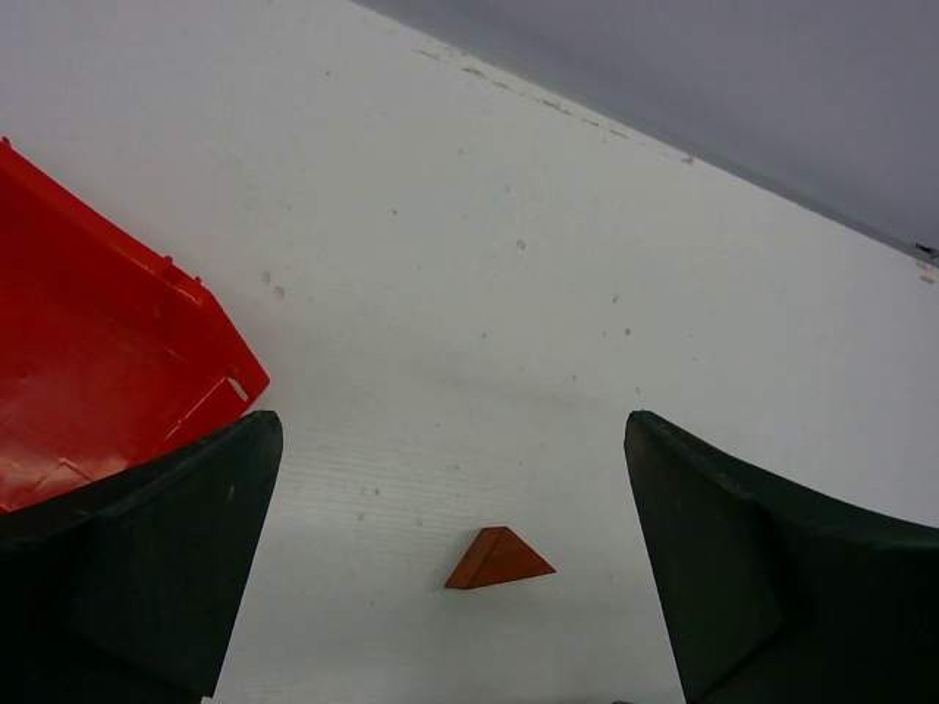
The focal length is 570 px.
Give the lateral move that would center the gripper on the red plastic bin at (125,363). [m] Left: 0.170 m
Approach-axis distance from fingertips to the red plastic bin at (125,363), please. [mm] Roughly 109 mm
